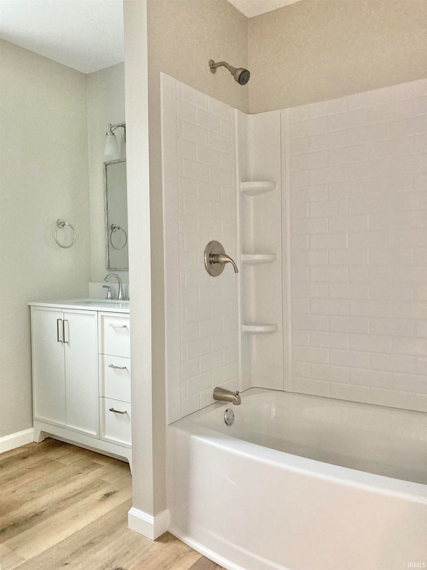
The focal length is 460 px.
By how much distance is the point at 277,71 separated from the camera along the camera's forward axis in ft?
8.80

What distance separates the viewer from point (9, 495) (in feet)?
8.16

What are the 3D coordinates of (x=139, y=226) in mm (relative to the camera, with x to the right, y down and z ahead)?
(-328, -262, 2066)

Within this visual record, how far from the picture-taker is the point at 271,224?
2674mm

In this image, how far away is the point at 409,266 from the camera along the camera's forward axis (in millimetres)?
2264

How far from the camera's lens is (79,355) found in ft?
9.82

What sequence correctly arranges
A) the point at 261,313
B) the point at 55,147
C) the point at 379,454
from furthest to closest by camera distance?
the point at 55,147 → the point at 261,313 → the point at 379,454

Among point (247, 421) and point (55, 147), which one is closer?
point (247, 421)

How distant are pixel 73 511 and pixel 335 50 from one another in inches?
108

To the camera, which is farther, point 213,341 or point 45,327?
point 45,327

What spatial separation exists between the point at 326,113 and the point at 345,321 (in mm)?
1115

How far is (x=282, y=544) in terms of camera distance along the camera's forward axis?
1738 millimetres

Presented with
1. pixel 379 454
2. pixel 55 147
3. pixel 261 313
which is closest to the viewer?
pixel 379 454

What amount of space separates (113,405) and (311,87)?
216 centimetres

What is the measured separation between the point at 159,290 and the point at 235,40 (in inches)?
62.4

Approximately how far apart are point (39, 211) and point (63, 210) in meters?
0.22

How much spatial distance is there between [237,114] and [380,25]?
2.73 feet

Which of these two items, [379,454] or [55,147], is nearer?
[379,454]

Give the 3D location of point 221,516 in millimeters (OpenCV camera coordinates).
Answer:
(32, 962, 1928)

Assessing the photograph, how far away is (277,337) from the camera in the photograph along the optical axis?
2697 mm

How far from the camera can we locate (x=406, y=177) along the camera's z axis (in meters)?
2.26

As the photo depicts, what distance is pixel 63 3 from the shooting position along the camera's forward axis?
2.76m

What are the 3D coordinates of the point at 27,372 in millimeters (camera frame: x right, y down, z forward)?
(-1317, 617, 3275)
